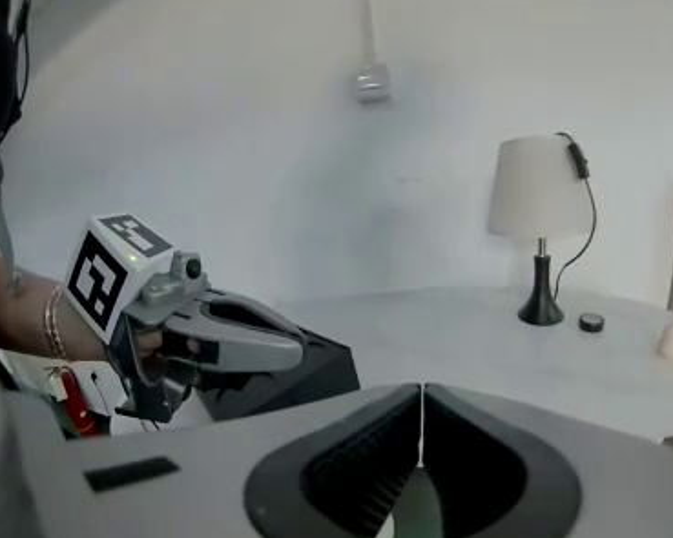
Give the 3D distance separating the table @ (467, 329) and point (480, 334).
=> It comes to 36mm.
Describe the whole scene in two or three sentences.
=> A white table stands against a plain pale wall, with a lamp that has a light shade and a dark base, and a small round black object beside it. On the left, a person wearing a bracelet holds a grey gripper with a marker cube on it, near a dark angular object. The dark jaws of another gripper fill the bottom of the view.
Report the depth value at point (600, 325).
=> Somewhere near 347mm.
Is it point (544, 108) or point (382, 425) that's farther from the camera?
=> Point (544, 108) is farther.
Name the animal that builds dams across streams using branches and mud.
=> Beavers build dams across streams using branches and mud.
Please report the distance between the lens and point (194, 239).
=> Somewhere near 931mm.
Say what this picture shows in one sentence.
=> A person's hand holds a grey gripper with black-and-white square markers over a white table, with a small lamp standing near the wall.
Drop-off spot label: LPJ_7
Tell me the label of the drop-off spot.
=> The drop-off spot's label is LPJ_7.
